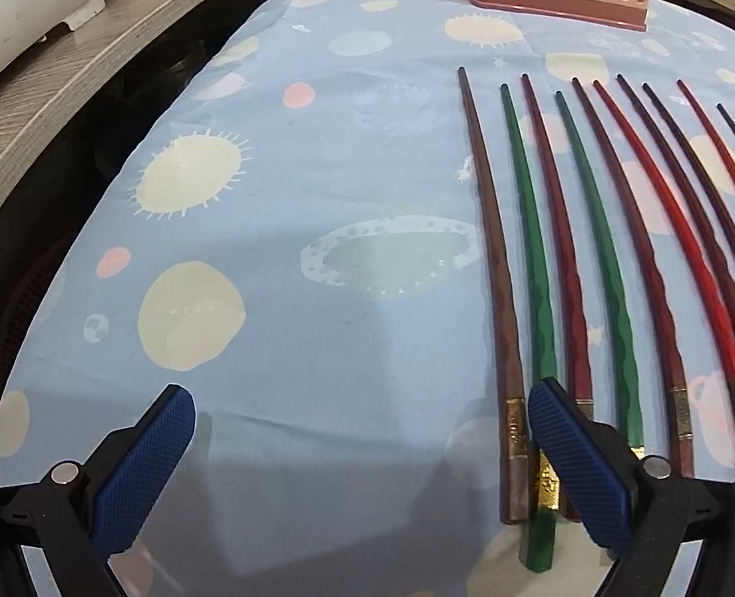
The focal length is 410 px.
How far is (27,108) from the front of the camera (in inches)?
5.99

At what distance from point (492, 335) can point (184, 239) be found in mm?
138

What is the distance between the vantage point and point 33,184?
0.411m

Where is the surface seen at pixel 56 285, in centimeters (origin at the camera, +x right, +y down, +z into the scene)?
(-16.1, -0.3, 16.8)

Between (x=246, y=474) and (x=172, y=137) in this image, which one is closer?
(x=246, y=474)

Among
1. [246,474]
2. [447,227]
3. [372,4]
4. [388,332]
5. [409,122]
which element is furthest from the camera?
[372,4]

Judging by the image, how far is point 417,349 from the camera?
0.139 m

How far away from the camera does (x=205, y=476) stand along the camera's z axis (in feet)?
0.397

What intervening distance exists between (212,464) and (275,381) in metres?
0.037

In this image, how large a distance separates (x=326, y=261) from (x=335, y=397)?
0.182ft

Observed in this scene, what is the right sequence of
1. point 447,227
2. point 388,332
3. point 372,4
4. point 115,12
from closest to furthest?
point 388,332, point 447,227, point 115,12, point 372,4

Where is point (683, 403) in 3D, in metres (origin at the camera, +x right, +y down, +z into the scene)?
(0.114, 0.041, 0.112)

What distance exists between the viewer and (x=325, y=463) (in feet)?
0.401

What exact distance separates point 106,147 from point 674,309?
0.633m

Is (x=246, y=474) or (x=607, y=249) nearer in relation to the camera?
(x=246, y=474)

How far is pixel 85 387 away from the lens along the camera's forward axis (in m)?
0.138

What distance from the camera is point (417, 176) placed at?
180mm

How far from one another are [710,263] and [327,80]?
0.239 meters

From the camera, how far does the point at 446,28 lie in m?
0.261

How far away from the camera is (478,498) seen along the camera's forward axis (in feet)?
0.368

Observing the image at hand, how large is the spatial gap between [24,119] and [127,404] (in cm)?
16.3

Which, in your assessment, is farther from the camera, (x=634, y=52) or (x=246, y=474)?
(x=634, y=52)

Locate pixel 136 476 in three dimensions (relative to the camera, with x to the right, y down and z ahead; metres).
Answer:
(-0.052, 0.042, 0.077)
